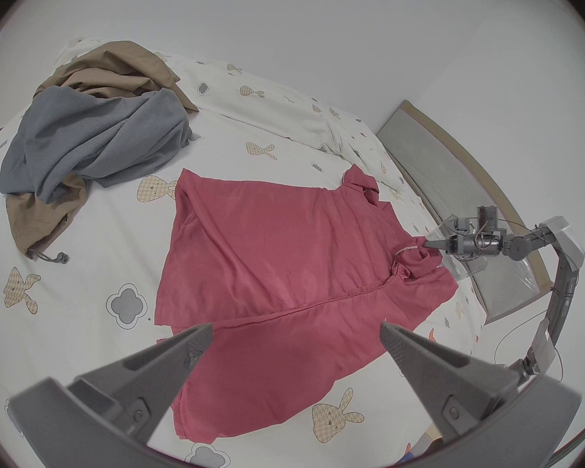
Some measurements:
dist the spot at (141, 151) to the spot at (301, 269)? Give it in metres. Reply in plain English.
The estimated distance from the spot at (301, 269) to the spot at (141, 151) is 0.306 m.
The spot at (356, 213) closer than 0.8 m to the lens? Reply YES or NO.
YES
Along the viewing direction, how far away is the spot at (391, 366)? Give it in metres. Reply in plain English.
By my estimate, the spot at (391, 366) is 0.235 m from the camera.
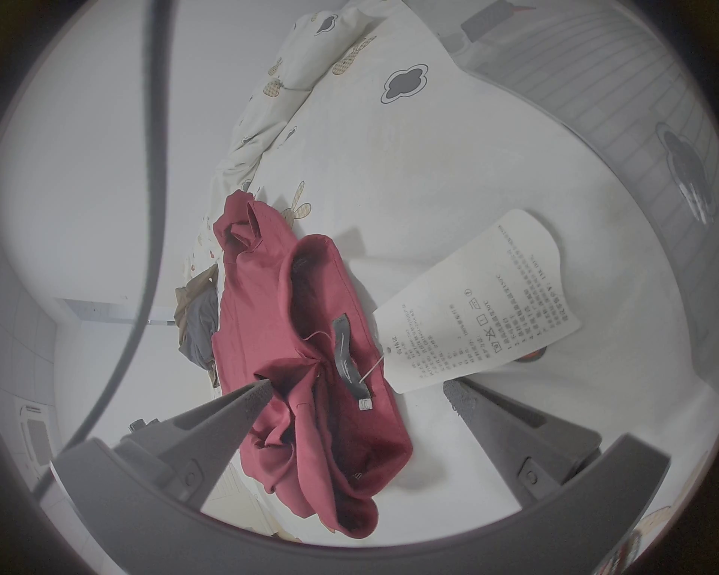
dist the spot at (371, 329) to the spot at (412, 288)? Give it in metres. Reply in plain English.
The estimated distance from the spot at (412, 288) to the spot at (371, 329) is 0.036 m.
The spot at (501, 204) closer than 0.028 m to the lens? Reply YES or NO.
NO
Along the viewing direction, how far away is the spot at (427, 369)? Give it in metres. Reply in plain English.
By my estimate, the spot at (427, 369) is 0.084 m from the camera.
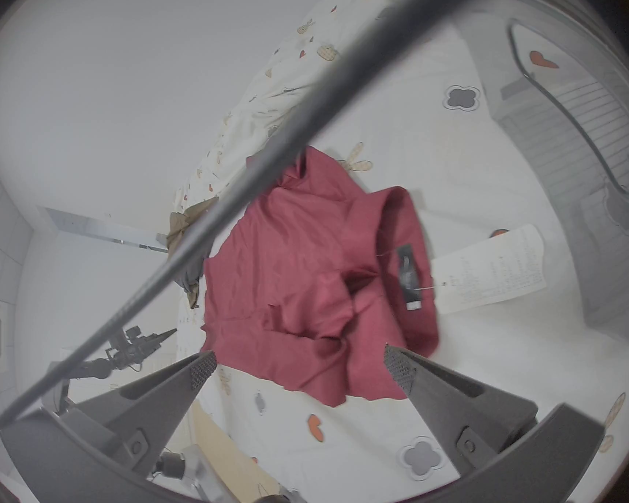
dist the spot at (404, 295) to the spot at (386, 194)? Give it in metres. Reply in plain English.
The estimated distance from the spot at (386, 194) to the spot at (404, 295) is 0.093 m.
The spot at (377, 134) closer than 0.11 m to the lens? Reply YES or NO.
NO
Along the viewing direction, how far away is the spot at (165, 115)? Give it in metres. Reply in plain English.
By my estimate, the spot at (165, 115) is 0.730 m from the camera.
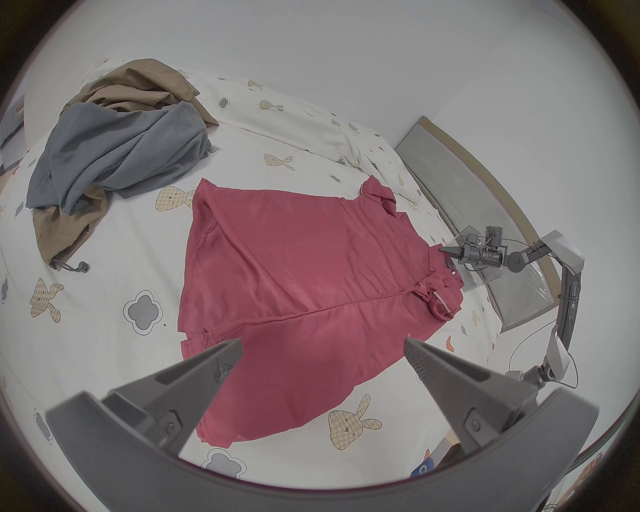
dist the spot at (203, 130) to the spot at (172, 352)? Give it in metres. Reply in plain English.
The estimated distance from the spot at (172, 352) to the spot at (203, 130) is 0.352 m.
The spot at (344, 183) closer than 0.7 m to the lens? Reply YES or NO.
YES
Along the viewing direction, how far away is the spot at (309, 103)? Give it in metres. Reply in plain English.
By my estimate, the spot at (309, 103) is 0.687 m from the camera.
